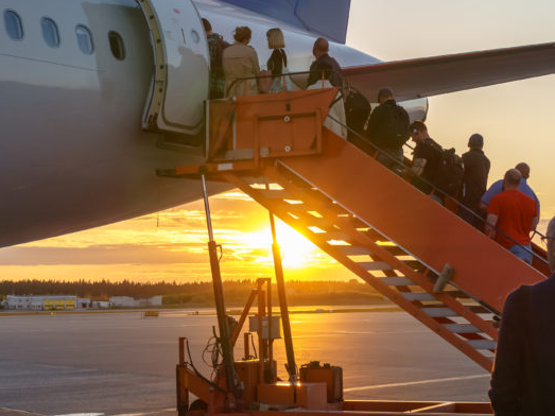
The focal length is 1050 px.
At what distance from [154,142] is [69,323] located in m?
33.7

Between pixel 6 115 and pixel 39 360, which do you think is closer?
pixel 6 115

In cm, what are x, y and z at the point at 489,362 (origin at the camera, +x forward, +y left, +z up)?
(1117, -224, -163)

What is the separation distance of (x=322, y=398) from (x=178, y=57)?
4.65m

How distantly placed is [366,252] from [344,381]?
21.0 ft

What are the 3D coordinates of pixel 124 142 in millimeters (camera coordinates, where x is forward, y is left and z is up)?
(12994, 1904, 814)

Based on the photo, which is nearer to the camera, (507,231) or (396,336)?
(507,231)

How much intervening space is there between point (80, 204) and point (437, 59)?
5.06 m

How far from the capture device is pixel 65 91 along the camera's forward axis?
11.9 metres

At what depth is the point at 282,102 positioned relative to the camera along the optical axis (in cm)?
1323

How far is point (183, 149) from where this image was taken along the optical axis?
14069mm

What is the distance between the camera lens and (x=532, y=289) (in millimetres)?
4759

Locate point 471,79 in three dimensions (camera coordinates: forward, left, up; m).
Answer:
(14.57, -2.71, 1.80)

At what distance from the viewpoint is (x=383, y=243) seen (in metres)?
13.0

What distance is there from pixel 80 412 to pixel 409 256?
5.23 meters

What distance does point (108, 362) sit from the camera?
23169 mm

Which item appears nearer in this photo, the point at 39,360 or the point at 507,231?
the point at 507,231

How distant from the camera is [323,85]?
1343cm

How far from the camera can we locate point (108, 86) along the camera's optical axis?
12.6 m

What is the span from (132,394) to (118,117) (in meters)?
5.94

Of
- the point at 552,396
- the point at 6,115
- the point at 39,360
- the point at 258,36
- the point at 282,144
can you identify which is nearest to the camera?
the point at 552,396

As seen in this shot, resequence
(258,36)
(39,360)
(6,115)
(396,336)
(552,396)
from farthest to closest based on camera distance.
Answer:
(396,336) > (39,360) > (258,36) > (6,115) > (552,396)

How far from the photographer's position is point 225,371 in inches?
515
